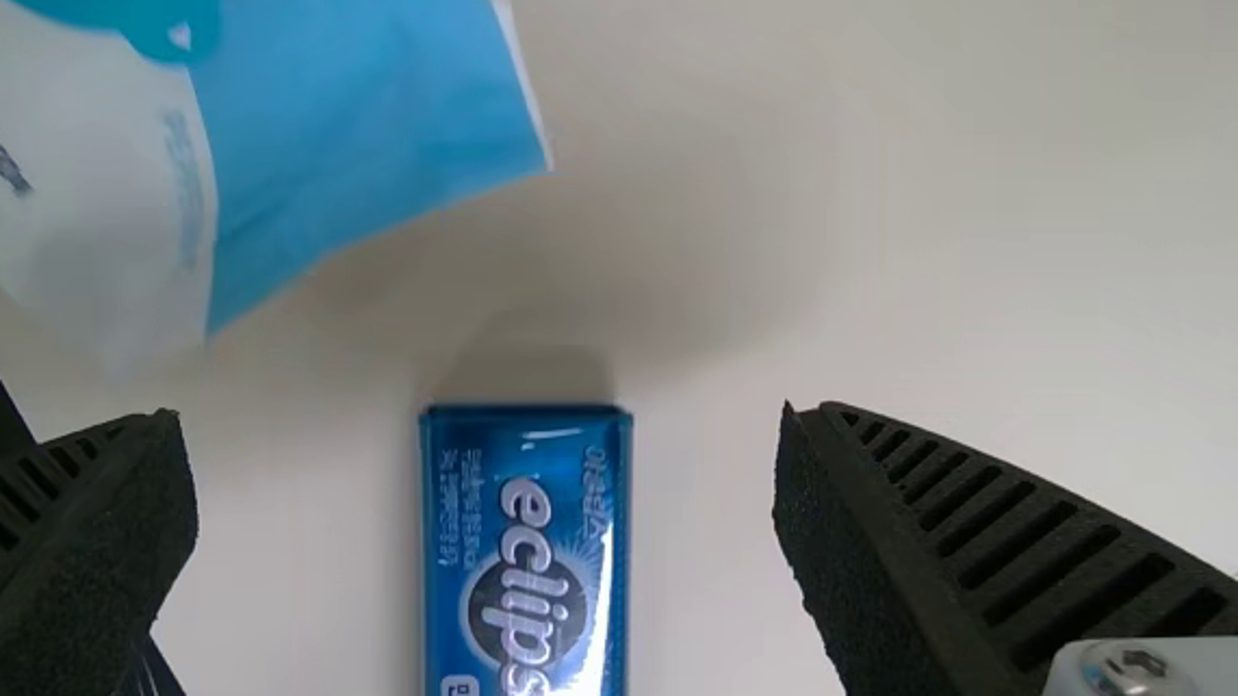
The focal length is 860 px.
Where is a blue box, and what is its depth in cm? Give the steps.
Location: (527, 486)
Edge pixels: (426, 615), (625, 615)
Span in pixels = 625 - 426 = 199 px
Real span ≈ 3.8 cm
Distance from the camera = focal length × real span / span in pixels = 860 × 3.8 / 199 = 16.4 cm
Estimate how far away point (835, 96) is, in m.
0.17
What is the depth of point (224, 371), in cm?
17.2
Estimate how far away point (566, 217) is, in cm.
17.4
